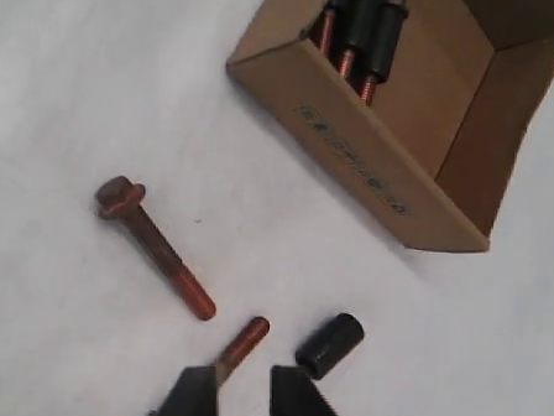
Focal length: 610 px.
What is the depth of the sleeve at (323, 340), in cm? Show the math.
Real size ≈ 1.8 cm
Opposite edges: (314, 331), (341, 358)
Apparent size = √((341 - 314)² + (358 - 331)²) = 38 px
Depth = focal length × real size / apparent size = 610 × 1.8 / 38 = 28.9 cm
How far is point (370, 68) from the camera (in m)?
0.292
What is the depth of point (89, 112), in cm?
22.6
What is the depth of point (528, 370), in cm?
40.1
